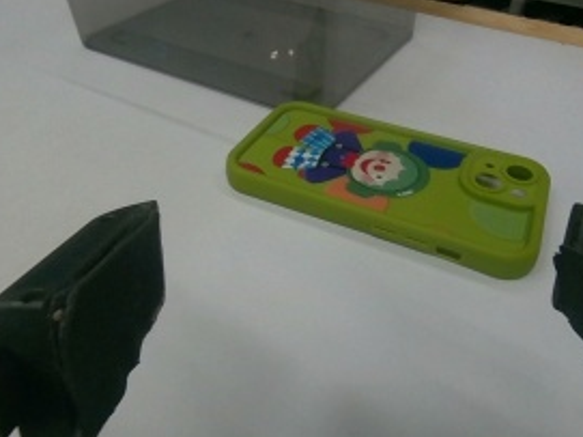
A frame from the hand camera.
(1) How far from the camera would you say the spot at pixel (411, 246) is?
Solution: Estimated at 8.1 in.
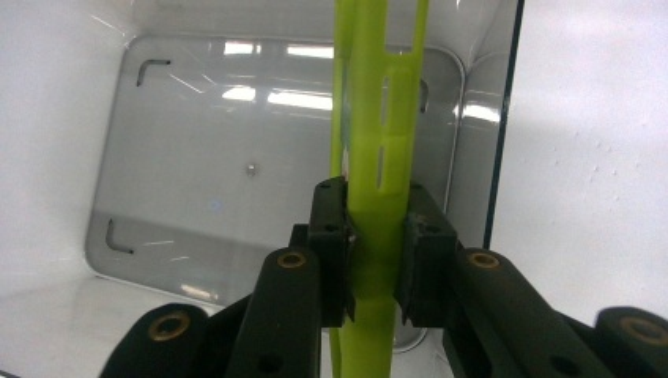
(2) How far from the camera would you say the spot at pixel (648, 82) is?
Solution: Estimated at 6.5 in.
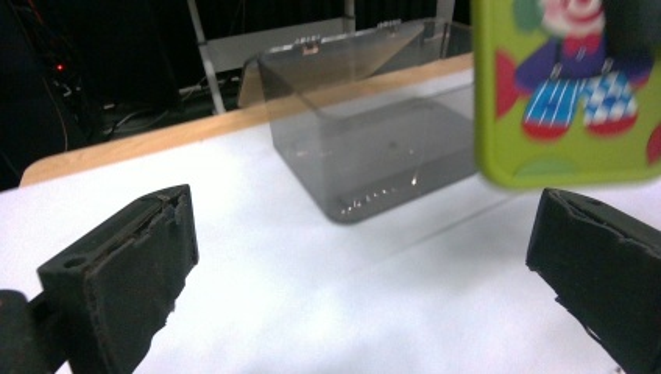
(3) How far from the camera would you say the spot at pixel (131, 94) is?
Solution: Estimated at 60.5 in.
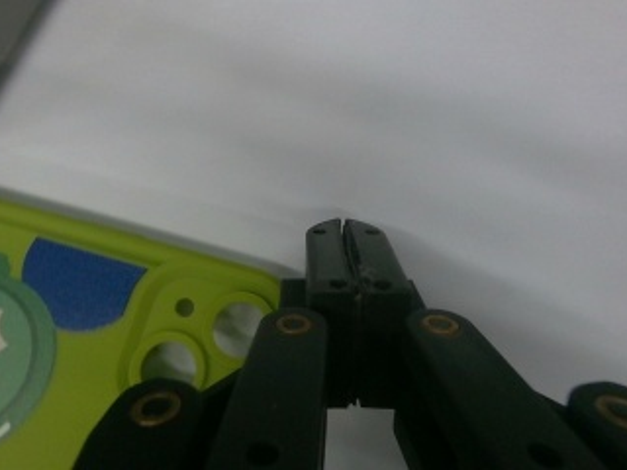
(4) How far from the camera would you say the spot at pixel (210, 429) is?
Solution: Estimated at 2.3 in.
